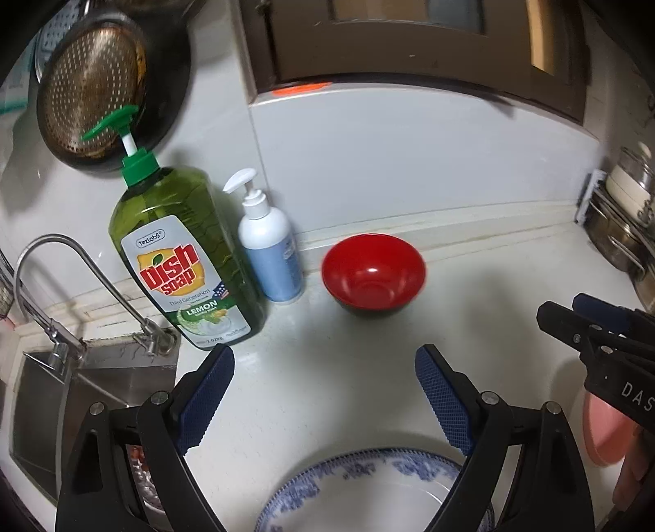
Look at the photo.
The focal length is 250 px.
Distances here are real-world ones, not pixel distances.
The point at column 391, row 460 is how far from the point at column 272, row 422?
12.3 centimetres

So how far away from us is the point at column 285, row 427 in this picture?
21.7 centimetres

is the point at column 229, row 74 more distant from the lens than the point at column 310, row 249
No

